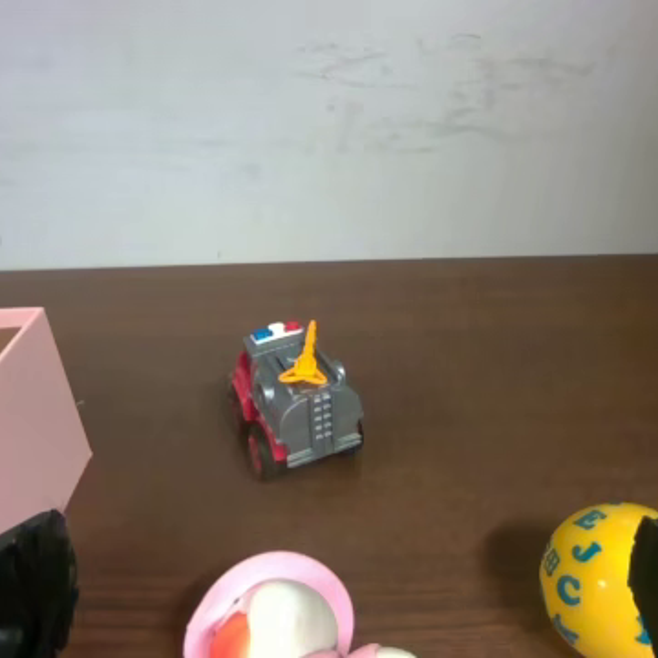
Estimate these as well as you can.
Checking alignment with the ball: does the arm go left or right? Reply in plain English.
I'd say right.
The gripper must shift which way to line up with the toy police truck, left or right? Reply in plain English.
For the toy police truck, it's left.
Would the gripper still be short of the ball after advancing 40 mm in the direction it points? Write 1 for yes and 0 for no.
1
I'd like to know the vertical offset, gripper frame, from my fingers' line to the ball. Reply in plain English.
I'd say 121 mm down.
